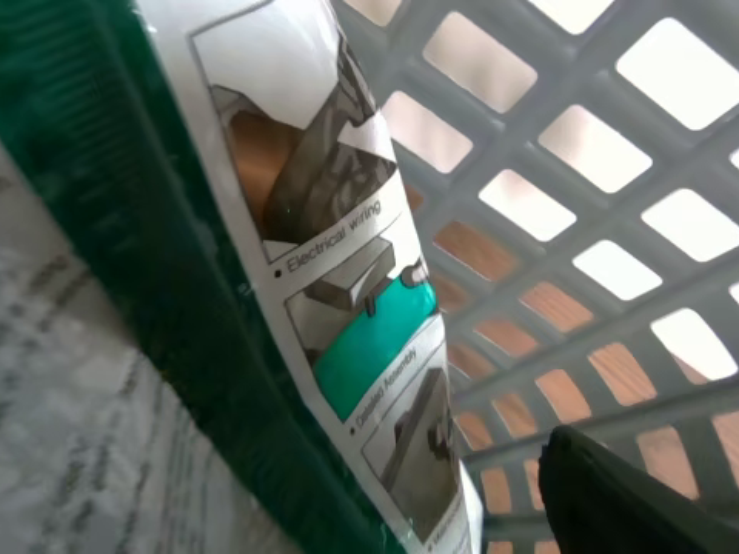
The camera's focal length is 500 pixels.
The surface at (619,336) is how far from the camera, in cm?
15.3 centimetres from the camera.
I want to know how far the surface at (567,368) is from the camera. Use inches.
6.6 inches, roughly.
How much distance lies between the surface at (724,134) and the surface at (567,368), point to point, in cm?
Roughly 8.6 centimetres.
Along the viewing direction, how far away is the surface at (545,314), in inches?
The camera is 6.2 inches from the surface at (545,314).
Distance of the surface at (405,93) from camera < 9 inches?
yes
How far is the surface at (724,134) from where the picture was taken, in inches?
Depth: 4.2 inches.
